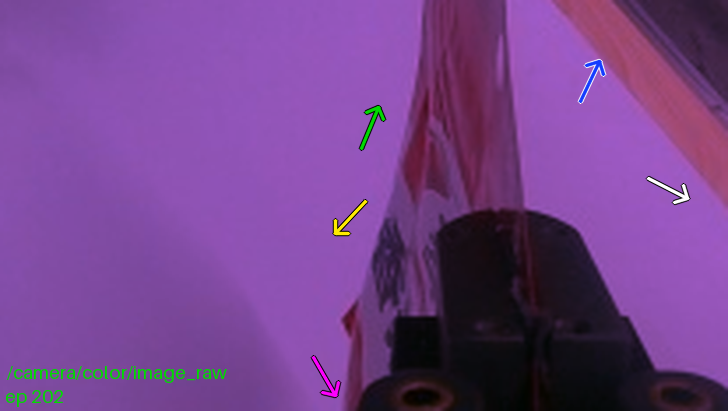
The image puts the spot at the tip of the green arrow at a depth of 47cm.
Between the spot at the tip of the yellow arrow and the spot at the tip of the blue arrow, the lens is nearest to the spot at the tip of the yellow arrow.
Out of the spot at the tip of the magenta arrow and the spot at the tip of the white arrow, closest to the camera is the spot at the tip of the magenta arrow.
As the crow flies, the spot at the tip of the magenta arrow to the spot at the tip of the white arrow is 25cm.
